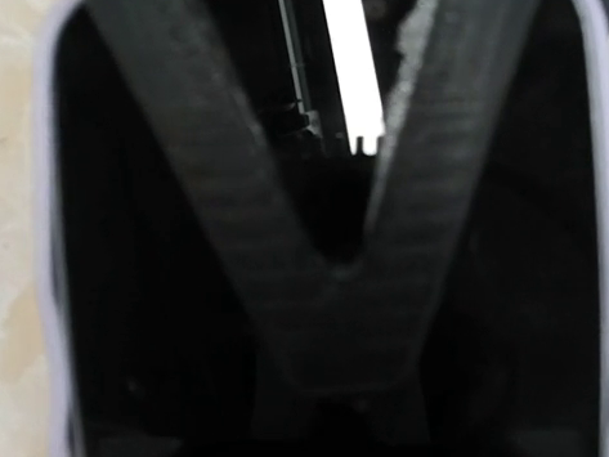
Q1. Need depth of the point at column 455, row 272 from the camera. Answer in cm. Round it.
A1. About 8 cm from the camera.

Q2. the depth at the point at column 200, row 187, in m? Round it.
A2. 0.07 m or so.

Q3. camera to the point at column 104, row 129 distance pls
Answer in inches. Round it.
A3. Estimated at 3 in.

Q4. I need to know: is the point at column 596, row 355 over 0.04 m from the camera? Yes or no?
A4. yes

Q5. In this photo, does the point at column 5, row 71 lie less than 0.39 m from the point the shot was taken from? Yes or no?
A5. yes

